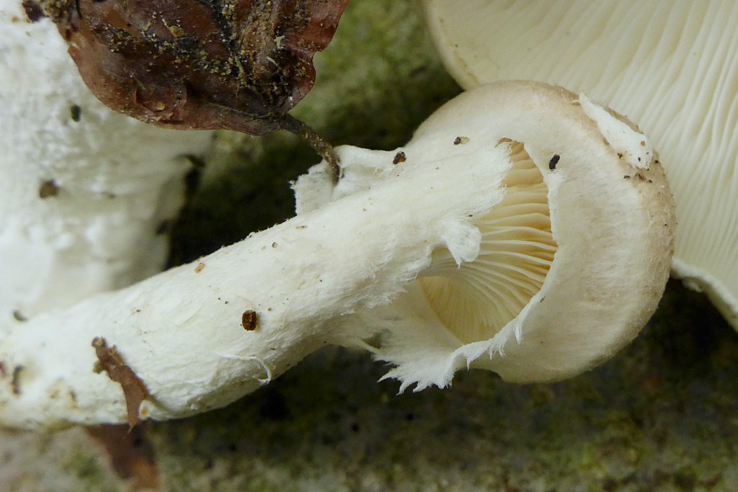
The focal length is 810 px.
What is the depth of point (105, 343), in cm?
15.2
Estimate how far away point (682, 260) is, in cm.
15.0
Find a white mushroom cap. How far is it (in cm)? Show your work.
Location: (530, 241)
Endpoints: (419, 389), (610, 114)
Apparent span = sqrt((610 - 419)**2 + (389 - 114)**2) = 335 px
Actual span ~ 5.5 cm
Depth = focal length * actual span / apparent span = 810 * 5.5 / 335 = 13.3 cm
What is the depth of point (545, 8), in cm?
14.7
